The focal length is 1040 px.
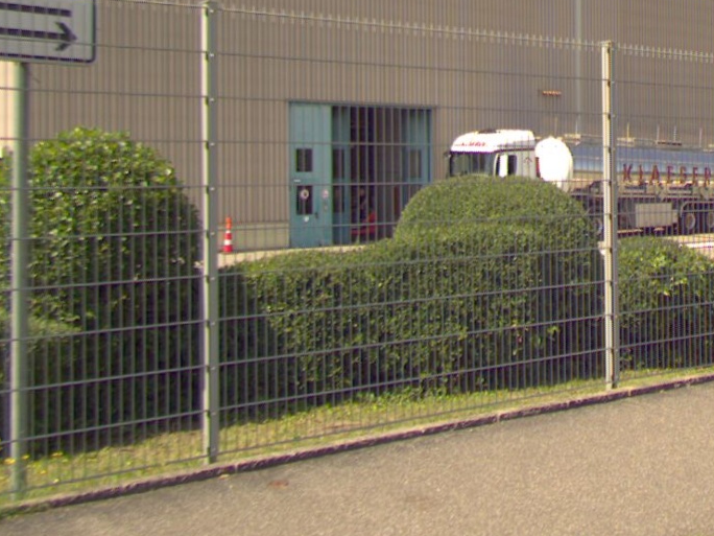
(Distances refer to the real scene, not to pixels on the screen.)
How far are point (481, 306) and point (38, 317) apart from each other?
3256 millimetres

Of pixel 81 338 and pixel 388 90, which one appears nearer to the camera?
pixel 81 338

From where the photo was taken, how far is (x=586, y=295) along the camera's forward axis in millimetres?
9446

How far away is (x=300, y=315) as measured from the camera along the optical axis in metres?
8.41

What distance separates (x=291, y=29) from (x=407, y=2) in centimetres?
451

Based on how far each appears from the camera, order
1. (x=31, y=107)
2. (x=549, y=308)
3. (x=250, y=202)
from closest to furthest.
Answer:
(x=549, y=308)
(x=31, y=107)
(x=250, y=202)

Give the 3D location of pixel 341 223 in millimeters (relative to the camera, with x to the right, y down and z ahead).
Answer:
(-62, -219, 5298)

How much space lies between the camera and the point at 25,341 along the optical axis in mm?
7152

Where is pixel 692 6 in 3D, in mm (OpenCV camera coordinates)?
(14486, -10891, 42750)

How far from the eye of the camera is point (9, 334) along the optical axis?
706 centimetres

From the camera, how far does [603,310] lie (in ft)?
31.1

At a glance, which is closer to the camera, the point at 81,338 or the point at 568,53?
the point at 81,338

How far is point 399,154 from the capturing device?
37.5 meters

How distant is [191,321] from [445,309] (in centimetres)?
194

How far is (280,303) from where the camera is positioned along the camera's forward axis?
8.41 meters

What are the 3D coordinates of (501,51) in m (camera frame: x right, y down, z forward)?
(5.31, -7.70, 37.94)

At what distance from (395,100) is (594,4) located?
1010 cm

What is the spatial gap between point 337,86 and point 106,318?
2789 cm

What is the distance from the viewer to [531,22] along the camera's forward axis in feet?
126

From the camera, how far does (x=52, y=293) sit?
756 centimetres

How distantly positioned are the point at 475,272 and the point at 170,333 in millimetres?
2373

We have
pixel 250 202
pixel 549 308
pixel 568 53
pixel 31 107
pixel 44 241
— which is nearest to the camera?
pixel 44 241

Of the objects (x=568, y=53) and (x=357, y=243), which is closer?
(x=357, y=243)
